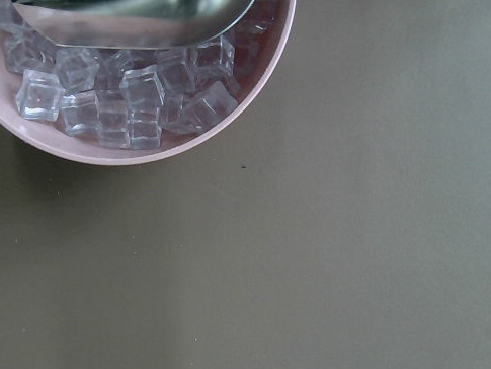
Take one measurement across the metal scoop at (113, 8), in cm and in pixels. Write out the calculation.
True size ≈ 13.6 cm
Opposite edges: (16, 8), (247, 8)
Size in the image = 247 − 16 = 231 px
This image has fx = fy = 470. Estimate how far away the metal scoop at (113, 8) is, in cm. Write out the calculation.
Depth = focal length × true size / size in the image = 470 × 13.6 / 231 = 27.7 cm
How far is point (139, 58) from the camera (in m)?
0.293
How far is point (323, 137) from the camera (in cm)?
34.7
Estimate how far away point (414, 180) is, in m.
0.344
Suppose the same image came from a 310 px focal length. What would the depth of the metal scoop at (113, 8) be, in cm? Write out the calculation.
Depth = focal length × true size / size in the image = 310 × 13.6 / 231 = 18.3 cm
